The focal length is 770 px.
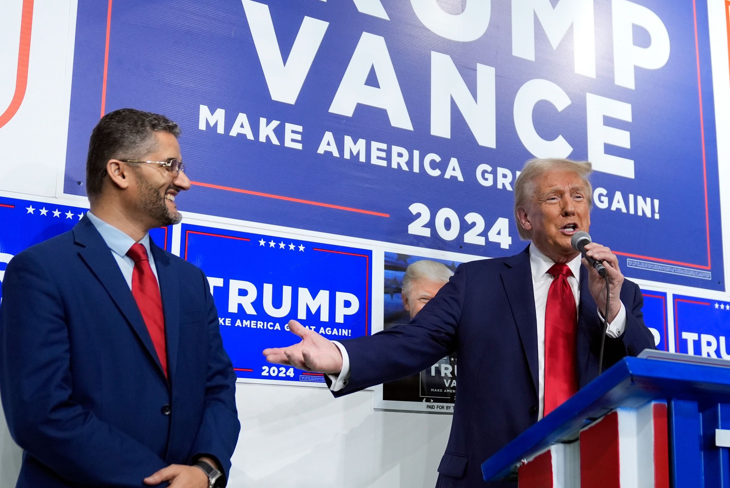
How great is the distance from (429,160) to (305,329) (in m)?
1.39

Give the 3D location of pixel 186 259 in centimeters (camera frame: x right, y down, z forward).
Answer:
(-57, 5, 250)

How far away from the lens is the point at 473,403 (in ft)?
7.00

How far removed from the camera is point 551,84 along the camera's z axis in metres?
3.45

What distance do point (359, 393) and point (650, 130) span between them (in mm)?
2007

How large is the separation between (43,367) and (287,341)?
3.56 ft

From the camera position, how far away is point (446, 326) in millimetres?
2193

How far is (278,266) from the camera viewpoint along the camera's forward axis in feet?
8.70

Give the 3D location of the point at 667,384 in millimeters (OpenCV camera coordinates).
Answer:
(466, 216, 1165)

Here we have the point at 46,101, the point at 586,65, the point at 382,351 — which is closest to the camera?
the point at 382,351

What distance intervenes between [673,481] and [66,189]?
1.91 metres

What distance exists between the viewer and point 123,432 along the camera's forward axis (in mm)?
1684

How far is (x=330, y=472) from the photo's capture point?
2.62 meters

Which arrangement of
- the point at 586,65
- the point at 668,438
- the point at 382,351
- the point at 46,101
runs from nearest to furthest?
1. the point at 668,438
2. the point at 382,351
3. the point at 46,101
4. the point at 586,65

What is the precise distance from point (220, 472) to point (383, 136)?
156 cm

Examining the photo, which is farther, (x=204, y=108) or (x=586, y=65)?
(x=586, y=65)

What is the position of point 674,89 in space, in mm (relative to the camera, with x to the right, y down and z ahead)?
(1547, -773, 3807)

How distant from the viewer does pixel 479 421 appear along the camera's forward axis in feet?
6.88

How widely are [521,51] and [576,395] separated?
2.44 m

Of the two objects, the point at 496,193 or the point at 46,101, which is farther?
the point at 496,193

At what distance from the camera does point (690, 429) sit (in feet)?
3.97

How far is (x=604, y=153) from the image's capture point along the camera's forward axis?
3.50 meters

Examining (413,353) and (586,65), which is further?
(586,65)
